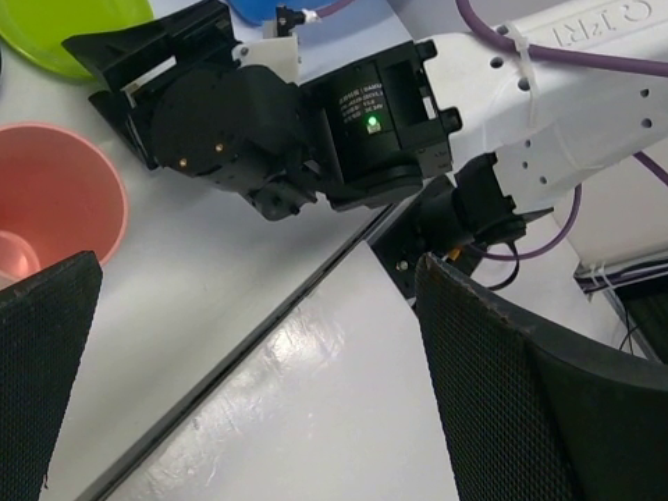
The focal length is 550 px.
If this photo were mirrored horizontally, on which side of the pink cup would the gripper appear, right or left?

left

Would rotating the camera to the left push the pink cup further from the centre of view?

no

